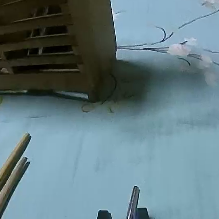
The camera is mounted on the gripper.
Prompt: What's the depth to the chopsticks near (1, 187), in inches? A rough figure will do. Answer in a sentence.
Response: The chopsticks near (1, 187) sits 6 inches from the camera.

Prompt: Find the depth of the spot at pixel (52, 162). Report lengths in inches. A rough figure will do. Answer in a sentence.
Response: The depth of the spot at pixel (52, 162) is 6 inches.

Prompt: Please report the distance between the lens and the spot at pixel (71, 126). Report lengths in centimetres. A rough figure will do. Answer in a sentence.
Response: Measured from the camera, the spot at pixel (71, 126) is 18 centimetres away.

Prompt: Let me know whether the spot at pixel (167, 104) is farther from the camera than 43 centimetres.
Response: No.

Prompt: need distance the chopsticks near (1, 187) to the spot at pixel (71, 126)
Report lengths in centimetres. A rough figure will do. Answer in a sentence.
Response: The estimated distance from the spot at pixel (71, 126) to the chopsticks near (1, 187) is 7 centimetres.

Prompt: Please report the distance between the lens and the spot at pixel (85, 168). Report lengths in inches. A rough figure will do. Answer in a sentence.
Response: The spot at pixel (85, 168) appears at a camera distance of 6 inches.

